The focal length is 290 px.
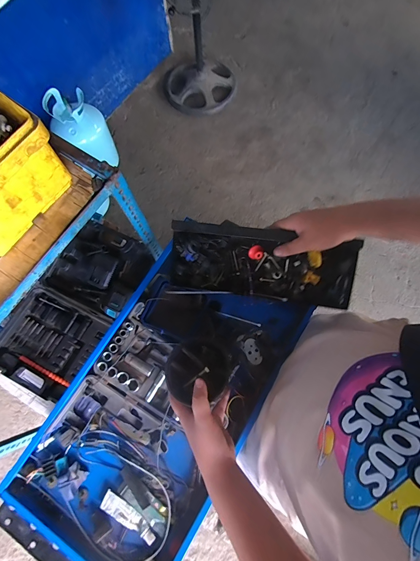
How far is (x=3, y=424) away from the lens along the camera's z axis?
123.7 centimetres

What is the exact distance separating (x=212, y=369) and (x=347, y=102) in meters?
1.810

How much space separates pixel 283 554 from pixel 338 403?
219 mm

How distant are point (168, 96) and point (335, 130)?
0.942 metres

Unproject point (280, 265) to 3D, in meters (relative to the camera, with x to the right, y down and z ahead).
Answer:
(0.118, -0.026, 0.483)

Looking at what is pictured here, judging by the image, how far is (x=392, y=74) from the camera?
1.598 meters

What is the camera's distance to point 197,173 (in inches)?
57.87

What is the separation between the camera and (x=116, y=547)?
516 mm

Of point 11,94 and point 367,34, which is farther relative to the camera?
point 367,34

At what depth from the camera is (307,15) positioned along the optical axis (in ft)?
5.159

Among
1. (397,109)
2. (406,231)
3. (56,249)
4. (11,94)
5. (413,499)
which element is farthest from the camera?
(397,109)

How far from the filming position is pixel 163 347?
605 millimetres

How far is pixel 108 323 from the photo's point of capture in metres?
0.962

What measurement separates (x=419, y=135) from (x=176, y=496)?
2.239 metres

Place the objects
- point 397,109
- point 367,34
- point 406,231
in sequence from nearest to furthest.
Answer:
point 406,231 < point 367,34 < point 397,109

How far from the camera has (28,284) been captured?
42.9 centimetres

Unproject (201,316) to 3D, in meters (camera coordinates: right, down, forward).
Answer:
(-0.018, 0.076, 0.607)

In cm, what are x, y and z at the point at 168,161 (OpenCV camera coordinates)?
(-21.4, -61.3, 149.0)

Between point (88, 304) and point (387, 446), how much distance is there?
951 mm

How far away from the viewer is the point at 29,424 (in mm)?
1240

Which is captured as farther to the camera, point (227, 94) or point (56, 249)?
point (227, 94)

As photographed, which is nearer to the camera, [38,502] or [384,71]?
[38,502]

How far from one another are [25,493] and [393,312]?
1416 mm
